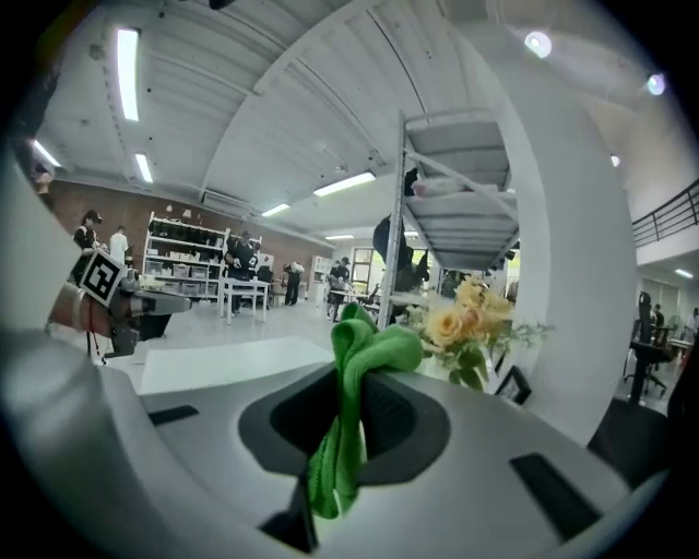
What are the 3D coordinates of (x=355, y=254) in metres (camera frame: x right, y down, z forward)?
(0.079, -0.802, 5.013)

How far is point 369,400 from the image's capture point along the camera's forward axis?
0.09 meters

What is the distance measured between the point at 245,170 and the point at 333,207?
2181 millimetres

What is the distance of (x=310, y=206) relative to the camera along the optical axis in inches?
156.75

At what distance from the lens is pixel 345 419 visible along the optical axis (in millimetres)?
88

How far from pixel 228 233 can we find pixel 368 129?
404.8cm

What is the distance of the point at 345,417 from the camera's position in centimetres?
8.9

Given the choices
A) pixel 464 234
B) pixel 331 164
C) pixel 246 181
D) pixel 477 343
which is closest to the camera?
pixel 477 343

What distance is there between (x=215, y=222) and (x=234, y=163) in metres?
1.94

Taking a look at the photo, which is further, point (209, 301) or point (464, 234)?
point (209, 301)

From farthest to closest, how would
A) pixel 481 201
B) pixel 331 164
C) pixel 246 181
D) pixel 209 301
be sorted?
pixel 209 301 → pixel 246 181 → pixel 331 164 → pixel 481 201

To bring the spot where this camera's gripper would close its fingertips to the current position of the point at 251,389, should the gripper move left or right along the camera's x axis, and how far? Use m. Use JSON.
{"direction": "left", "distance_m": 0.040}

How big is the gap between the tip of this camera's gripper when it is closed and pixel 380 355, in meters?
0.03

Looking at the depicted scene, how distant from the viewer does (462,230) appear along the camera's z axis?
87.0cm

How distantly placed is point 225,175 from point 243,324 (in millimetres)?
3033

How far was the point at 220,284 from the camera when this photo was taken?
11.329 ft

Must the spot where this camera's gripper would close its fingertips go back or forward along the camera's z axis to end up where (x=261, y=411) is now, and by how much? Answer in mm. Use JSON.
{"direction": "back", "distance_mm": 56}

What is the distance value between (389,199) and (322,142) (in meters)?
1.97

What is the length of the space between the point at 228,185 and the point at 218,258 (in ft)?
5.97

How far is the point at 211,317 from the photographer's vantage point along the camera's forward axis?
251.2 cm

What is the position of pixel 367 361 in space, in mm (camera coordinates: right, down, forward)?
(8, 45, 86)

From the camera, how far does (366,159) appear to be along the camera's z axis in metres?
2.19

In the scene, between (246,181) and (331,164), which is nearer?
(331,164)

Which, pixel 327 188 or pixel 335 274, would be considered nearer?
pixel 327 188

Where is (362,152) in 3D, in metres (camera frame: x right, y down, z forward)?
(0.132, -1.877, 2.037)

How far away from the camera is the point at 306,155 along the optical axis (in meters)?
2.18

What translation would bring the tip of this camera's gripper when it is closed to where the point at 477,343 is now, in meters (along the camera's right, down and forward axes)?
(0.147, 0.017, 0.045)
